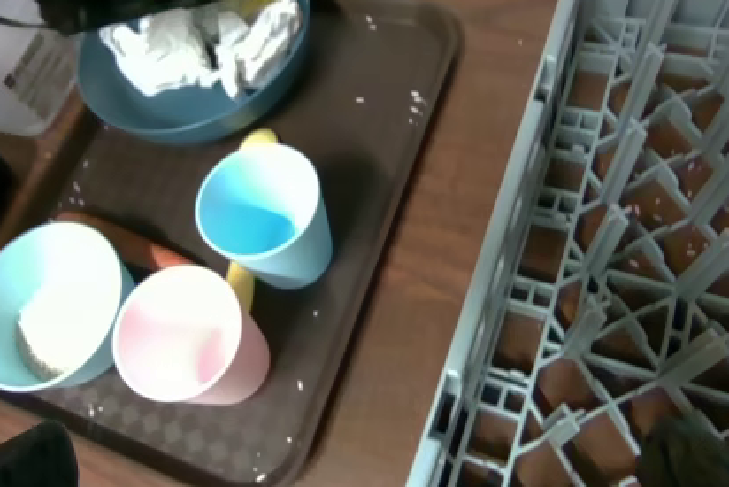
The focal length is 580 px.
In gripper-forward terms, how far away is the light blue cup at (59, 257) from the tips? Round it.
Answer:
about 31 centimetres
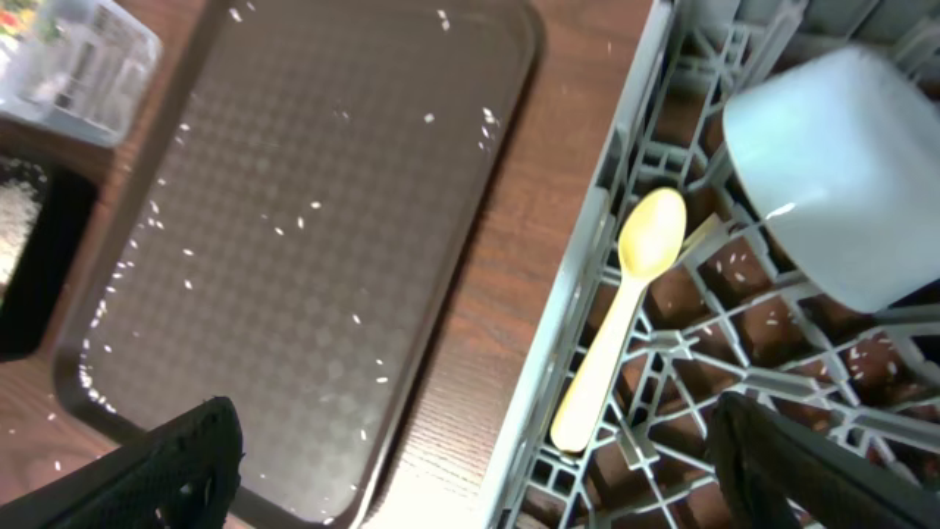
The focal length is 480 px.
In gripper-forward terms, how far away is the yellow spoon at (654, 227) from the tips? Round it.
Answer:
about 18 centimetres
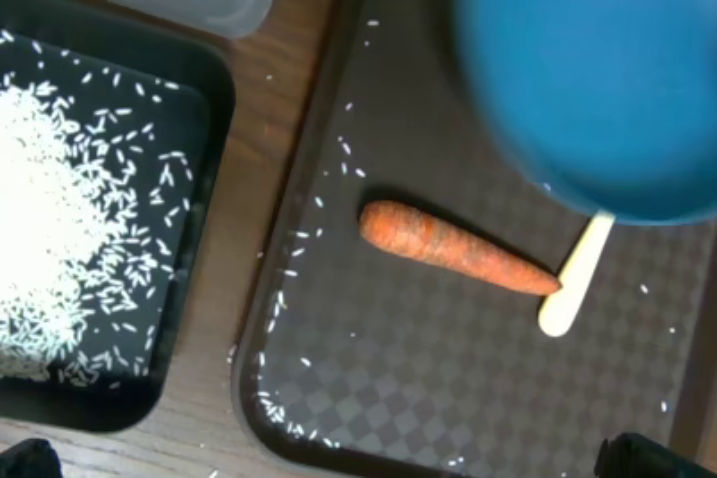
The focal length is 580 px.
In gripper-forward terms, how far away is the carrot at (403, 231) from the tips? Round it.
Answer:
about 21 centimetres
